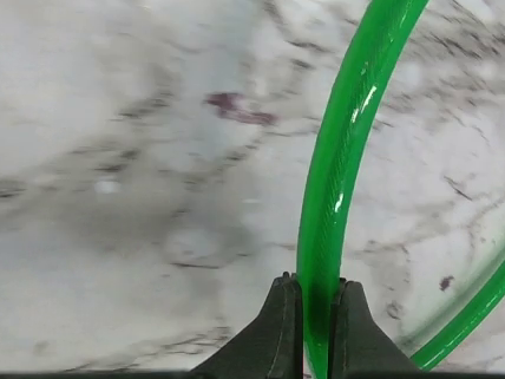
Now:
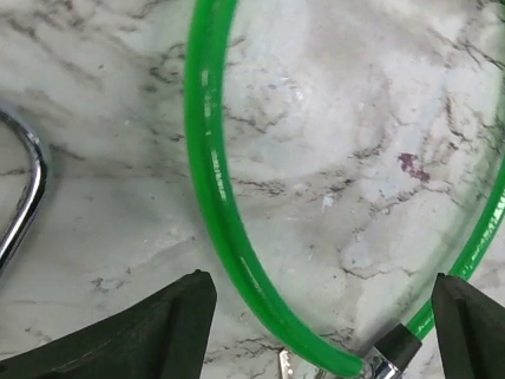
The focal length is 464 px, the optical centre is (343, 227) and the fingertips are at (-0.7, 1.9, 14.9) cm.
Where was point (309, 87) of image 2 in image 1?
out of view
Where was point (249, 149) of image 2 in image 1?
out of view
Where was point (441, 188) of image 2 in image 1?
[304, 128]
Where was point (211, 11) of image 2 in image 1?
out of view
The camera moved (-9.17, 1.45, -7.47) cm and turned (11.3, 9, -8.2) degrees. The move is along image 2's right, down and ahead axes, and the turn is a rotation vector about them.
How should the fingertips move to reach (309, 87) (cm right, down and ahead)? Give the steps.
Match in image 1: out of view, so can't triangulate
Depth by eye ~ 18.8 cm
Right of the camera = (x - centre x) * depth / focal length = (309 - 343) * 18.8 / 464 = -1.4 cm
Down from the camera = (y - centre y) * depth / focal length = (87 - 227) * 18.8 / 464 = -5.7 cm
Offset = (right, down, depth) - fingertips = (-1.4, -5.7, 18.8) - (-0.7, 1.9, 14.9) = (-0.7, -7.6, 3.9) cm
If I closed now, would that point be between the fingertips? no
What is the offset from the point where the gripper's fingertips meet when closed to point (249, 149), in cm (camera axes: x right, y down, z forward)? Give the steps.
Match in image 1: out of view, so can't triangulate
Depth by eye ~ 18.3 cm
Right of the camera = (x - centre x) * depth / focal length = (249 - 343) * 18.3 / 464 = -3.7 cm
Down from the camera = (y - centre y) * depth / focal length = (149 - 227) * 18.3 / 464 = -3.1 cm
Offset = (right, down, depth) - fingertips = (-3.7, -3.1, 18.3) - (-0.7, 1.9, 14.9) = (-3.0, -5.0, 3.4) cm
If I closed now, would that point be between the fingertips? no
